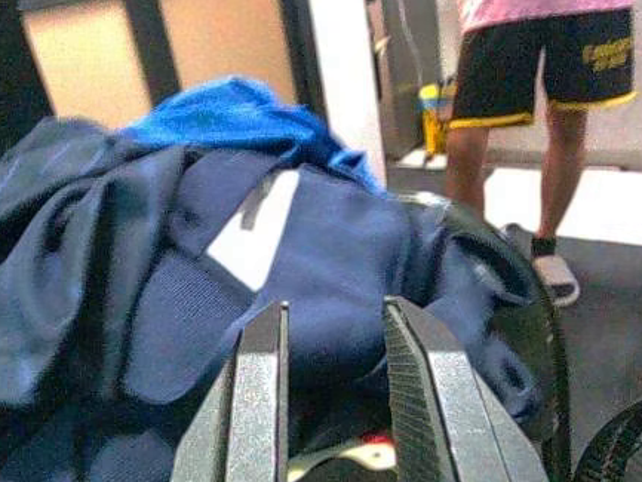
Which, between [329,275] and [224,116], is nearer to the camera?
[329,275]

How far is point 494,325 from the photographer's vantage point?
0.261m

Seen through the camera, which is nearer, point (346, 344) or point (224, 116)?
point (346, 344)

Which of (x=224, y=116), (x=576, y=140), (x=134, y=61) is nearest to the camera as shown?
(x=224, y=116)

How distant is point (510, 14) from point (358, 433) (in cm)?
127.5

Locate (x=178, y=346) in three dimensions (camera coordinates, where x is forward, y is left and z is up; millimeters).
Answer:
(192, 46, -34)

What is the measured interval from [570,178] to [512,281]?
132.9 cm

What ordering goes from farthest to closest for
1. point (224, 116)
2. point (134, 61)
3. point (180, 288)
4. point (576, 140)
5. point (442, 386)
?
point (576, 140)
point (134, 61)
point (224, 116)
point (180, 288)
point (442, 386)

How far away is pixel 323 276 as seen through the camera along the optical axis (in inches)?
8.89

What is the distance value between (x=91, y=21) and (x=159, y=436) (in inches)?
33.22

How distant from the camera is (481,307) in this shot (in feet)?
0.820

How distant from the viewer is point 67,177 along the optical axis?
0.235 meters

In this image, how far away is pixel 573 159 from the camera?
1.473 meters

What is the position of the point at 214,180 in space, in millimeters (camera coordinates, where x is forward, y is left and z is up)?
(249, 45, 26)

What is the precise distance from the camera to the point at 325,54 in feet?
4.059

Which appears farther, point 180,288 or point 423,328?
point 180,288

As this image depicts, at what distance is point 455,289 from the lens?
0.251 meters

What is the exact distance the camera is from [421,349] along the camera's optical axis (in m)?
0.092

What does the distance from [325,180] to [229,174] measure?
4.7 cm

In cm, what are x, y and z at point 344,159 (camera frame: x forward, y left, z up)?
(38.3, -1.4, 5.2)

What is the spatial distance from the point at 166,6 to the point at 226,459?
1.008 metres

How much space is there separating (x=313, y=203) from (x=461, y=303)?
0.240 ft

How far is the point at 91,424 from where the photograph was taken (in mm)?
184
